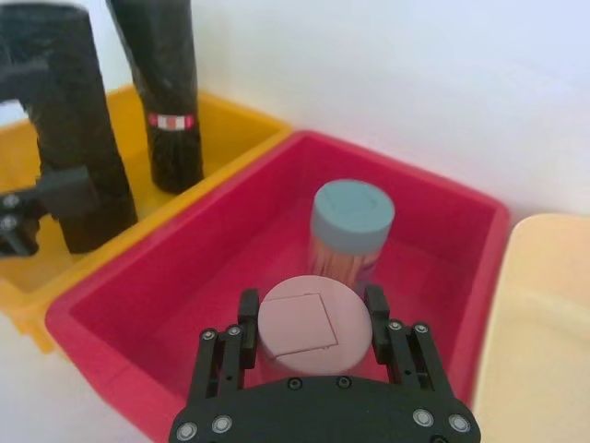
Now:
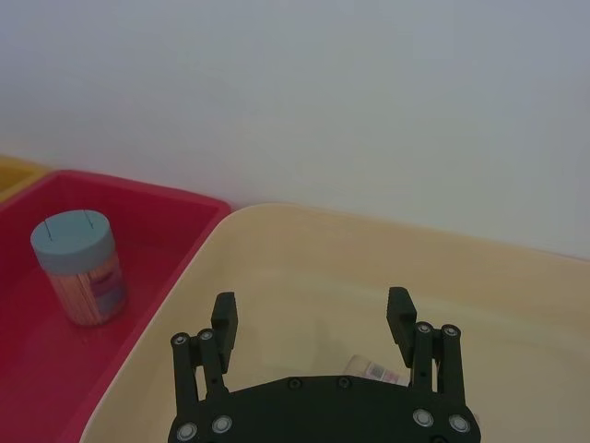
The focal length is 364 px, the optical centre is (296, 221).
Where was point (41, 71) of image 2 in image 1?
[321, 20]
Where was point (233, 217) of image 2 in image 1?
[526, 225]
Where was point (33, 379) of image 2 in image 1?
hidden
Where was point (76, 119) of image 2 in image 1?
[339, 77]
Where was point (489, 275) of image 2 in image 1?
out of view
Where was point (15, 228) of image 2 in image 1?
[266, 186]
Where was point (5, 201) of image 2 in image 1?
[263, 156]
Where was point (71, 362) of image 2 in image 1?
hidden
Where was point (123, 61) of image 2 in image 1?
[430, 14]
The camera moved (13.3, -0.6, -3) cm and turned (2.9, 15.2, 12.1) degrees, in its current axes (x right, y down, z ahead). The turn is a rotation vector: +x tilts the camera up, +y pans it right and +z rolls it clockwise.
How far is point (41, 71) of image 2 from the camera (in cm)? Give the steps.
In image 1: (321, 20)
Lens distortion: small
With the camera's turn undone = (321, 20) rotated by (-2.9, -15.2, -12.1) degrees = (183, 47)
Disparity in x = 183 - 41 = 142 px
Pixels from centre = 183 - 296 = -113 px
Depth = (focal length * move right - pixels from centre * move ahead) / disparity = (364 * 13.3 - (-113) * (-3)) / 142 = (4841.2 - 339) / 142 = 4502.2 / 142 = 31.7 cm
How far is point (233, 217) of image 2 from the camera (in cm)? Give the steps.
In image 1: (526, 225)
Lens distortion: small
With the camera's turn undone = (526, 225) rotated by (-2.9, -15.2, -12.1) degrees = (406, 209)
Disparity in x = 406 - 233 = 173 px
Pixels from centre = 406 - 296 = 110 px
Depth = (focal length * move right - pixels from centre * move ahead) / disparity = (364 * 13.3 - 110 * (-3)) / 173 = (4841.2 - (-330)) / 173 = 5171.2 / 173 = 29.9 cm
